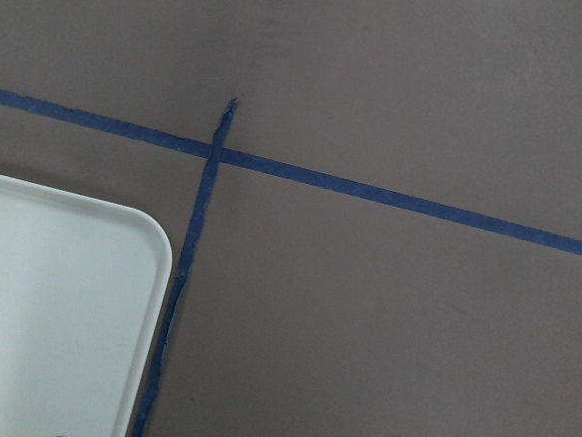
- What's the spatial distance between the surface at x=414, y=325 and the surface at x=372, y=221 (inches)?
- 3.1 inches
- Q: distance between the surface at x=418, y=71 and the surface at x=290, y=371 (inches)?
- 8.9 inches
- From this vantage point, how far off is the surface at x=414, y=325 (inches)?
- 12.5 inches
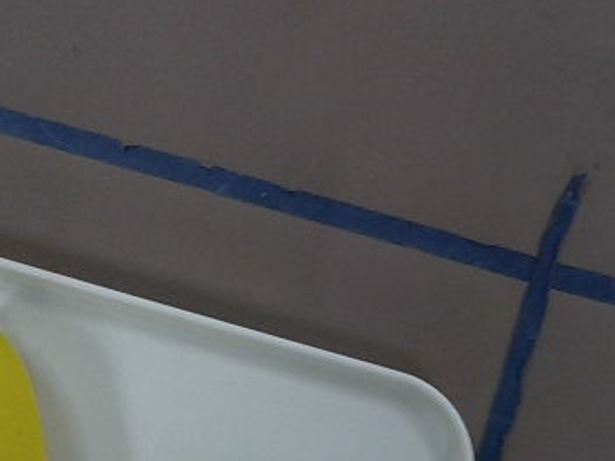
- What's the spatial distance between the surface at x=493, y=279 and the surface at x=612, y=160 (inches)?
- 2.5 inches
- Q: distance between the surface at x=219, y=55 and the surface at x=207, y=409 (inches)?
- 5.3 inches
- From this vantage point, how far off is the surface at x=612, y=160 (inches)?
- 11.9 inches
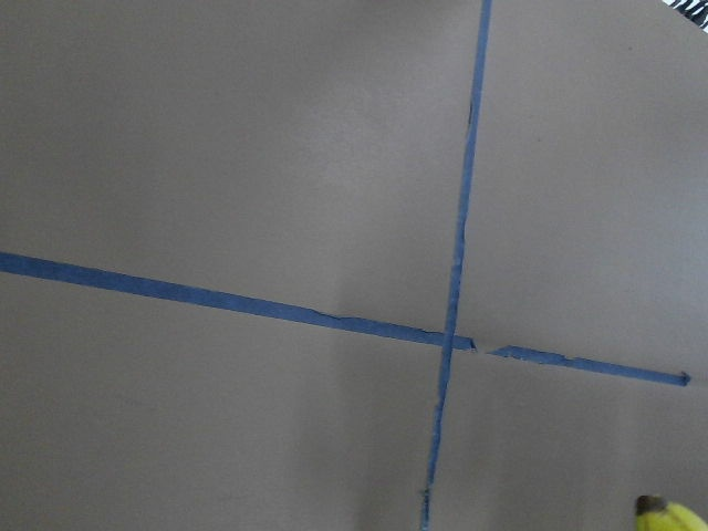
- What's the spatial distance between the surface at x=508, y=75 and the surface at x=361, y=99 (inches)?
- 5.9 inches
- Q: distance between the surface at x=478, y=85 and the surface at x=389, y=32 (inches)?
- 3.5 inches
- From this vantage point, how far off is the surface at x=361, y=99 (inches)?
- 14.6 inches
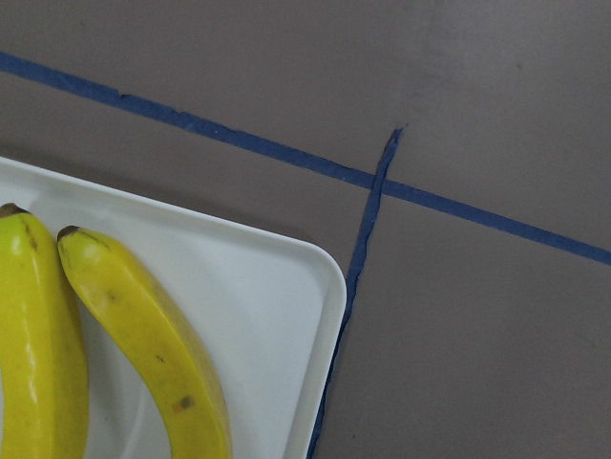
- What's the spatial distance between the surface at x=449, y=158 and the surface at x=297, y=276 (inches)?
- 5.2 inches
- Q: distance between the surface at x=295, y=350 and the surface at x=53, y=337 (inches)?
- 5.3 inches
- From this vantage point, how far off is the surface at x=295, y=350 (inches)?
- 11.1 inches
